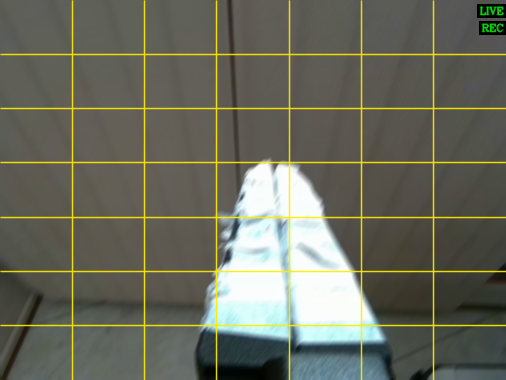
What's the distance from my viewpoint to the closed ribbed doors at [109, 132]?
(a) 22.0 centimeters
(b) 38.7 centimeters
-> b
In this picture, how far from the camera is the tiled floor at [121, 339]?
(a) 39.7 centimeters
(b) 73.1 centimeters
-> b
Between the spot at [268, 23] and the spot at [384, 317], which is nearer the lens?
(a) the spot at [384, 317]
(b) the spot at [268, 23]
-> b
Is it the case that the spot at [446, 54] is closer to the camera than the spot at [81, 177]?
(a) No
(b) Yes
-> b
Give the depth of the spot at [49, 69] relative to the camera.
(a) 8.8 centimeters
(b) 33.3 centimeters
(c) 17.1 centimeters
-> b
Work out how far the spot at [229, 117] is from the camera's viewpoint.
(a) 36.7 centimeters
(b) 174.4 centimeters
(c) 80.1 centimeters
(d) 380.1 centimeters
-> a
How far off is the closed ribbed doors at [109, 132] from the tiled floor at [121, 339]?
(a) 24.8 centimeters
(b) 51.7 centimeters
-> b
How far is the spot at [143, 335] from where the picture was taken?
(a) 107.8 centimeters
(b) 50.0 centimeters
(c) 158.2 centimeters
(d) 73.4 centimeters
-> d
